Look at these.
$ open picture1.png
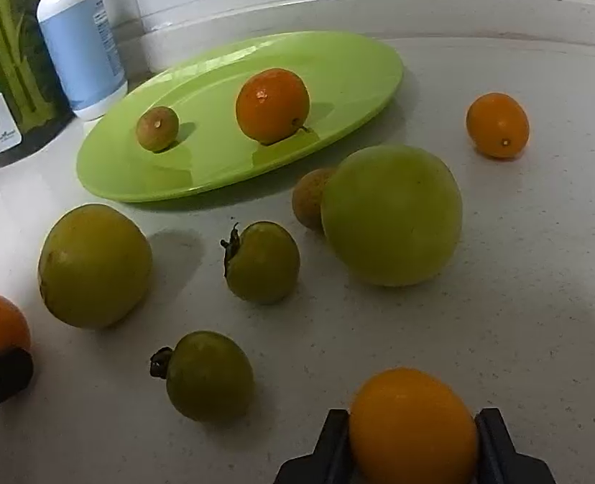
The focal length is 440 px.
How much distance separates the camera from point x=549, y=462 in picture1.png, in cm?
~10.0 cm

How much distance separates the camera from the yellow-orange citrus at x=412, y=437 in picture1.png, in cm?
~9.0 cm

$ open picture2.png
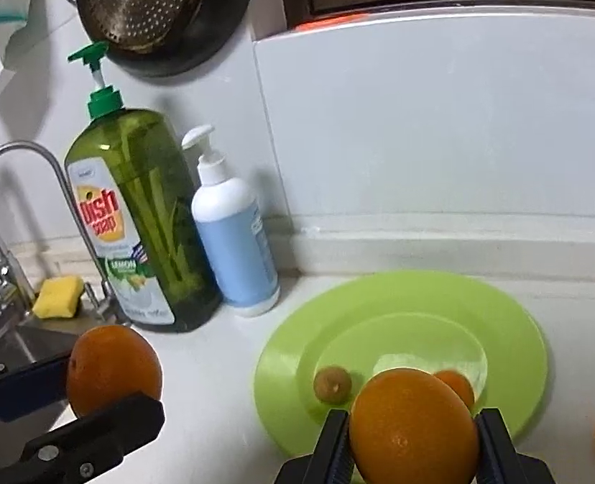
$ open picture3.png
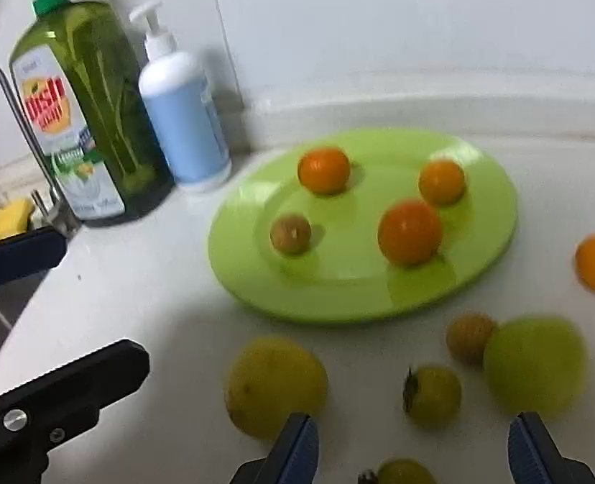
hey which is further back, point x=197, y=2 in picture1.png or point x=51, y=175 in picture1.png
point x=197, y=2 in picture1.png

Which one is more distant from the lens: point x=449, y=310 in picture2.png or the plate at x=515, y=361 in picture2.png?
point x=449, y=310 in picture2.png

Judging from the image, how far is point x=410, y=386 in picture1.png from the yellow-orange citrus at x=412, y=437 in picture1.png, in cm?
~1.4 cm

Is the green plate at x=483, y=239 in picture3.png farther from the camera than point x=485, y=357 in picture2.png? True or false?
false

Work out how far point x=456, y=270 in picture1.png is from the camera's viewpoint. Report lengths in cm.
~15.9 cm

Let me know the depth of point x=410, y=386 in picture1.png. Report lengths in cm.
~10.1 cm

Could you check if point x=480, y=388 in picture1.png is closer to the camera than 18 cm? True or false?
true

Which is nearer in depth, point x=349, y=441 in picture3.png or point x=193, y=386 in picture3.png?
point x=349, y=441 in picture3.png

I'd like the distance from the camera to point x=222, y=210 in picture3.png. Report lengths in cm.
~34.8 cm

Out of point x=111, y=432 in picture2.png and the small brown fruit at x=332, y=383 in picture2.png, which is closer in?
point x=111, y=432 in picture2.png

